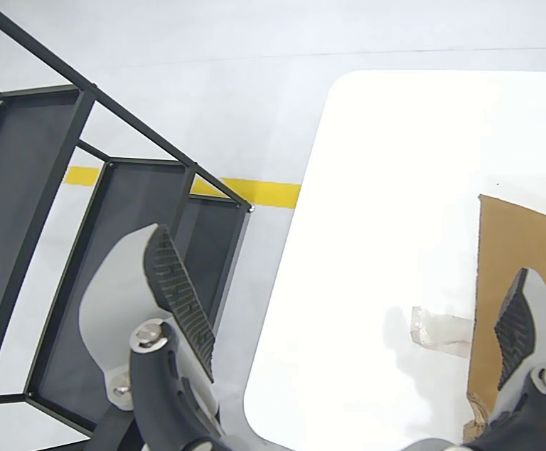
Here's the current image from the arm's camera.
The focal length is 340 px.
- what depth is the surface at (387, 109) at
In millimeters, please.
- about 531 mm
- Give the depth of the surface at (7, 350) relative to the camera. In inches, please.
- about 64.6 in
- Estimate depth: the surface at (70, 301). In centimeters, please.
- about 109.3 cm
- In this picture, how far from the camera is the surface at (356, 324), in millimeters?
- about 443 mm
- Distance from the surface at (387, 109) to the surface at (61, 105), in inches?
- about 27.3 in
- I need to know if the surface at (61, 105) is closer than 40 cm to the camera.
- no
